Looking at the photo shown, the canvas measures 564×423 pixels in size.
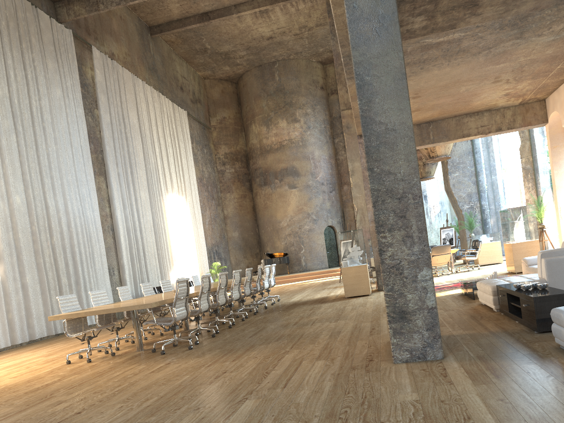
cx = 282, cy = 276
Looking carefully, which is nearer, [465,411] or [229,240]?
[465,411]

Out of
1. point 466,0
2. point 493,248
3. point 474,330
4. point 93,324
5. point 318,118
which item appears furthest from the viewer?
point 318,118

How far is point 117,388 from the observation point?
5.06 m

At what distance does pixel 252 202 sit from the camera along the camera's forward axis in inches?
1100

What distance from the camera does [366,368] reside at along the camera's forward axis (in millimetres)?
4369

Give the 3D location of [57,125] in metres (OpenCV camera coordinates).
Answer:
(-6.07, -4.09, 13.05)

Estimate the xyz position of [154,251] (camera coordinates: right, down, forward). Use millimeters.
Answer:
(-4651, -931, 17655)

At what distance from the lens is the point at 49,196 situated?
1236 centimetres

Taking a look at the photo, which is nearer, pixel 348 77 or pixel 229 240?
pixel 348 77

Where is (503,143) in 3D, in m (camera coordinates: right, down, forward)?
(17.70, -10.68, 38.74)

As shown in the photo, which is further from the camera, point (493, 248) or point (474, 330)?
point (493, 248)

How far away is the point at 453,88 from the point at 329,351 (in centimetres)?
639

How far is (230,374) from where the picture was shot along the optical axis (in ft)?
16.1

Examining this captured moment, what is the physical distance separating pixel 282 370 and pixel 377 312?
12.1 ft

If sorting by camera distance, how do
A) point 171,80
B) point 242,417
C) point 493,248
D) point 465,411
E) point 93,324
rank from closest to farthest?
point 465,411
point 242,417
point 93,324
point 493,248
point 171,80

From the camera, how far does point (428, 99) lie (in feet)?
31.7

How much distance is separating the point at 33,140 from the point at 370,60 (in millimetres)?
10471

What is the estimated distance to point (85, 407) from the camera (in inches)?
173

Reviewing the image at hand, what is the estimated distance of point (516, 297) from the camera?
578 centimetres

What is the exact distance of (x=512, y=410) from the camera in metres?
2.86

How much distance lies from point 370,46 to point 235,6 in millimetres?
17780

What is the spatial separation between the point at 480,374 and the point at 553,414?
0.96 meters

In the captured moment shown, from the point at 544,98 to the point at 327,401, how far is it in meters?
10.4
